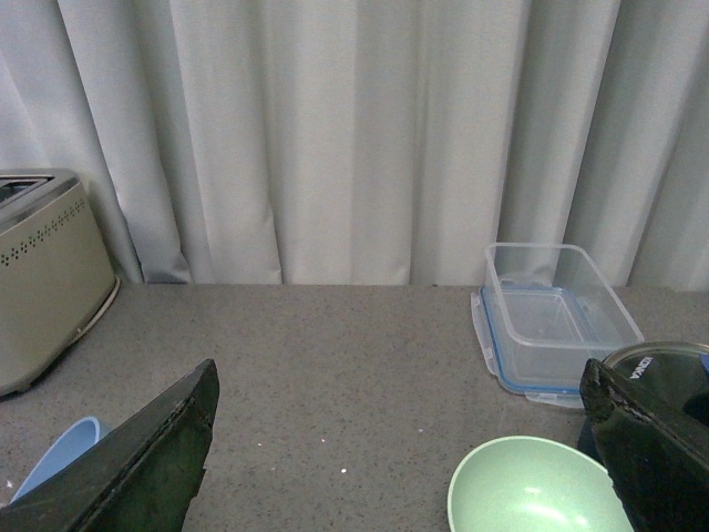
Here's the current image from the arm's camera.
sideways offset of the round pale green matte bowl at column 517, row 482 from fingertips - 12.3 cm to the right
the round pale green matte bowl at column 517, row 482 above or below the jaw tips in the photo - below
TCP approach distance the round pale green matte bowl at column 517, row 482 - 14.6 cm
